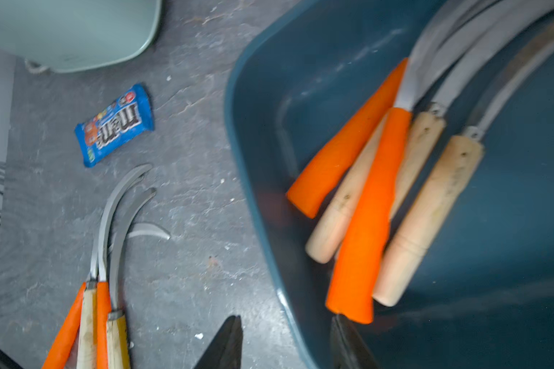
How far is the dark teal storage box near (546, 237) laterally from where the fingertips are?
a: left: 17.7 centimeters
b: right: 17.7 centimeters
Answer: b
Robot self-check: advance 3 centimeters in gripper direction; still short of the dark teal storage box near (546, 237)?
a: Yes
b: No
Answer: a
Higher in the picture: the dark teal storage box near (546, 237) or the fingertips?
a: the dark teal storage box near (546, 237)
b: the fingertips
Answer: a
